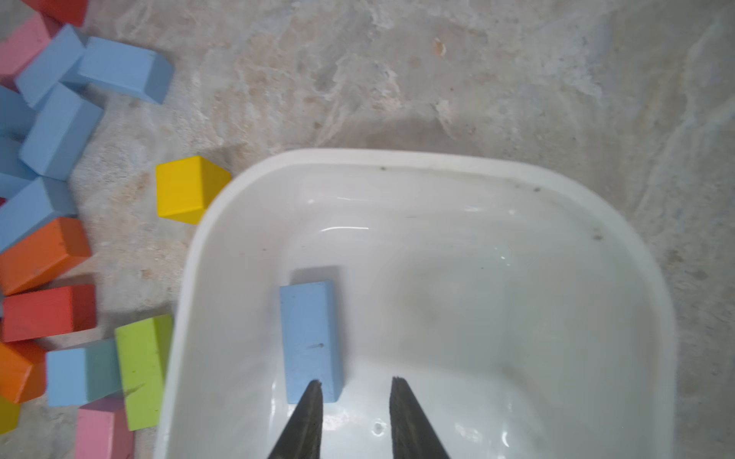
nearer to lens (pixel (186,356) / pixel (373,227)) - pixel (186,356)
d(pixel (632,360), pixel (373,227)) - 11.5 cm
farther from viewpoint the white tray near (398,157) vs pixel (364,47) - pixel (364,47)
